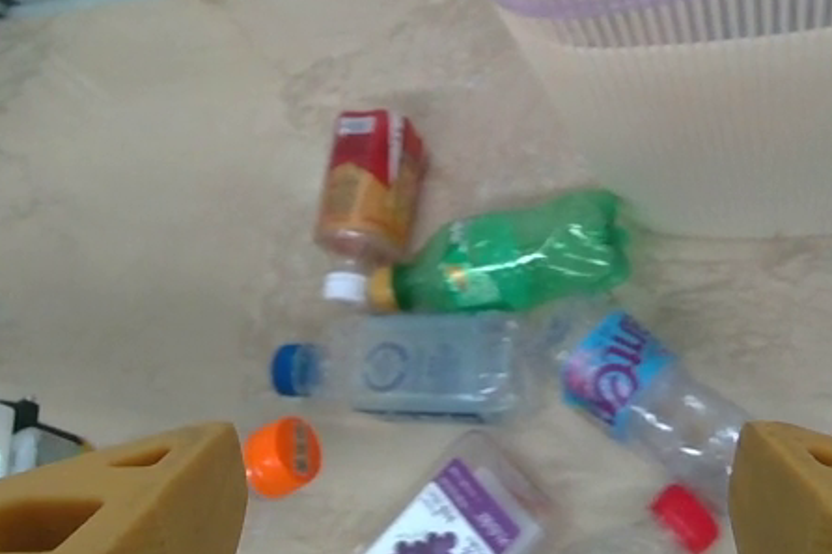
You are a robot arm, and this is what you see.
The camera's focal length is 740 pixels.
**In 'from the camera, the blue cap at pixel (286, 370) is on the ___ of the red cap at pixel (687, 519)', which option is correct, right or left?**
Left.

**With pixel x growing to the right, is the x of the blue cap at pixel (286, 370) minus the x of the red cap at pixel (687, 519) negative or positive?**
Negative.

**If the gripper's lateral error is its position minus the orange cap at pixel (282, 459)'s, with leftward positive in the camera view, is that error negative or positive?**
Negative.

**For a loop over y counting up from 0 in top-left-origin pixel coordinates, which is reached first, the blue cap at pixel (286, 370) or the red cap at pixel (687, 519)?**
The blue cap.

**Using a heat-style depth colormap where near is light and far is dark, would the orange cap at pixel (282, 459) or the blue cap at pixel (286, 370) be the darker patch? Answer the orange cap at pixel (282, 459) or the blue cap at pixel (286, 370).**
The blue cap.

**If rows were numbered upward starting from the bottom edge, which of the blue cap at pixel (286, 370) or the red cap at pixel (687, 519) would be in a higher-numbered row?**
The blue cap.

